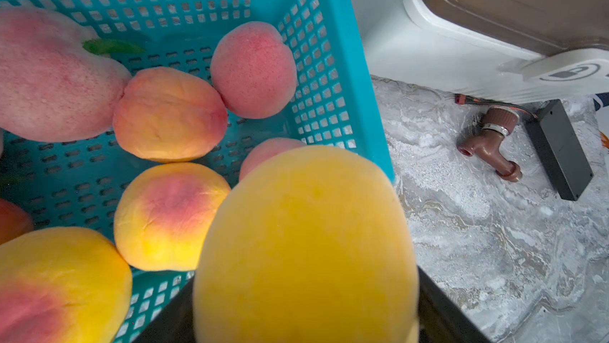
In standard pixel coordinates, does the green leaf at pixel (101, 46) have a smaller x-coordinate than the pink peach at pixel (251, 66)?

Yes

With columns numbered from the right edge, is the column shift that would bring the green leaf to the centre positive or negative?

Negative

